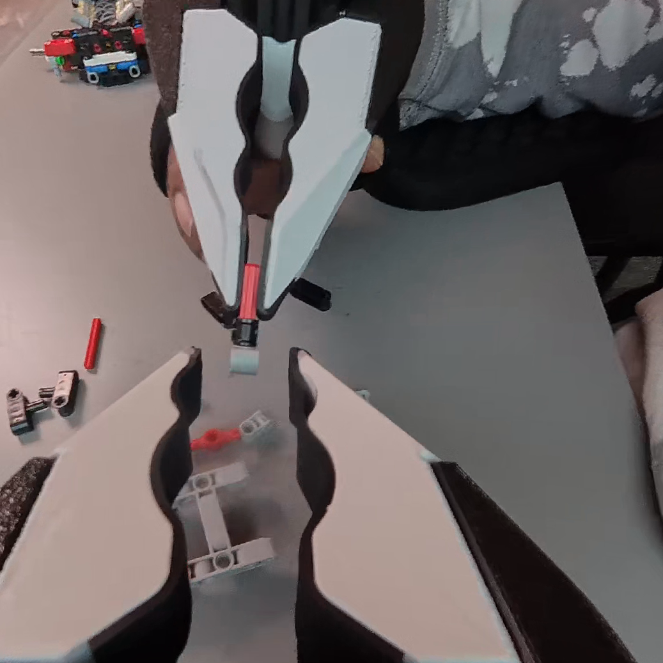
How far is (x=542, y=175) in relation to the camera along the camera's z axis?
0.339 metres

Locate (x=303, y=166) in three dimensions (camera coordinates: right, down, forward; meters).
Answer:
(-0.010, -0.047, 0.163)

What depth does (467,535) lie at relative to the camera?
0.265 ft

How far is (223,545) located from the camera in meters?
0.175

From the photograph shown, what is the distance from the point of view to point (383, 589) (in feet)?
0.226

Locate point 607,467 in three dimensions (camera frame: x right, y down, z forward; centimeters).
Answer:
(11.0, 5.8, 22.4)

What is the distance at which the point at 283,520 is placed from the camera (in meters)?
0.198

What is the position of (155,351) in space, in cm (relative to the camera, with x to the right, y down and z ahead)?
(-9.0, 1.2, 24.9)

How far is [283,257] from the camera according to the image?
155mm

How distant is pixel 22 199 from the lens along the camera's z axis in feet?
1.062

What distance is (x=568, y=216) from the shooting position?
328 mm

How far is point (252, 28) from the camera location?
0.595 ft
